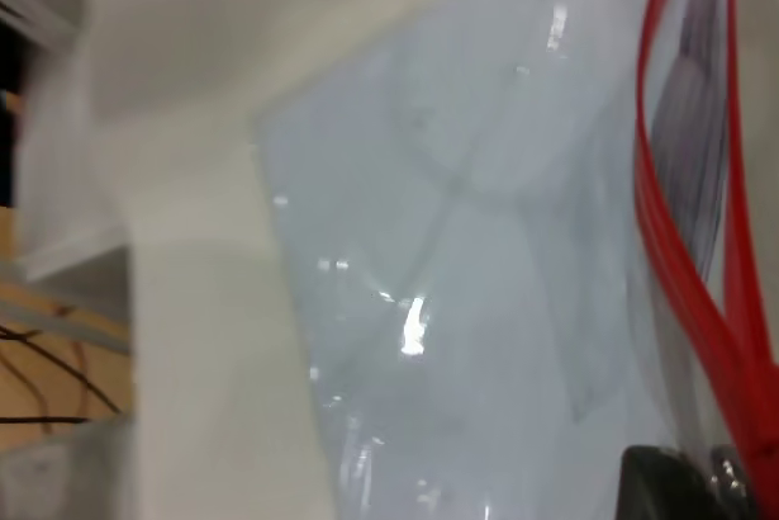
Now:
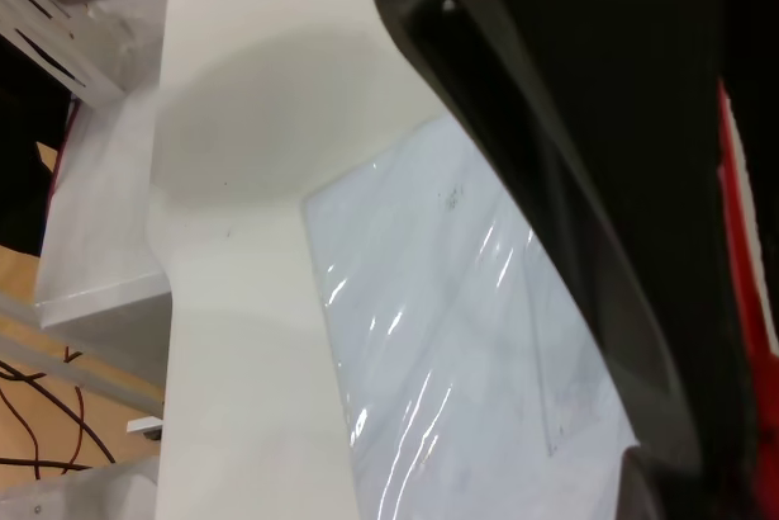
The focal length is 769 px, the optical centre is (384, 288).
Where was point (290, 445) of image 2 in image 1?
[276, 382]
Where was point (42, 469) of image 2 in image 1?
[51, 425]
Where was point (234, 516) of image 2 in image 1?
[226, 460]
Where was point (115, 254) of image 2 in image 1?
[91, 201]
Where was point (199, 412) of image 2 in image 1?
[178, 356]
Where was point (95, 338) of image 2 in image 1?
[83, 289]
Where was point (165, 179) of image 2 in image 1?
[116, 111]
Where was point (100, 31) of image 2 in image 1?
out of view
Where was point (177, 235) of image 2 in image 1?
[136, 170]
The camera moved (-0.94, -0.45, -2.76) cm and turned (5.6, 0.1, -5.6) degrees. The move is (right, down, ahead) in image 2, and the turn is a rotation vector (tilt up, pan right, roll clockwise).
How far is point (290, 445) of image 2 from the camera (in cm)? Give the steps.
In image 1: (276, 382)
Lens distortion: small
Corrected for the turn = (276, 382) rotated by (-5.6, -0.1, 5.6) degrees = (260, 448)
Shift in x = 260 - 290 = -30 px
Pixels from centre = 260 - 384 = -124 px
Depth = (focal length × move right - pixels from centre × move ahead) / shift = (769 × (-0.94) - (-124) × (-2.76)) / (-30) = (-722.86 - 342.24) / (-30) = -1065.1 / (-30) = 35.5 cm
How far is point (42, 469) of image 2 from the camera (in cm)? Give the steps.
In image 1: (51, 425)
Lens distortion: small
Corrected for the turn = (51, 425) rotated by (-5.6, -0.1, 5.6) degrees = (27, 470)
Shift in x = 27 - 42 = -15 px
Pixels from centre = 27 - 384 = -357 px
Depth = (focal length × move right - pixels from centre × move ahead) / shift = (769 × (-0.94) - (-357) × (-2.76)) / (-15) = (-722.86 - 985.32) / (-15) = -1708.18 / (-15) = 113.9 cm
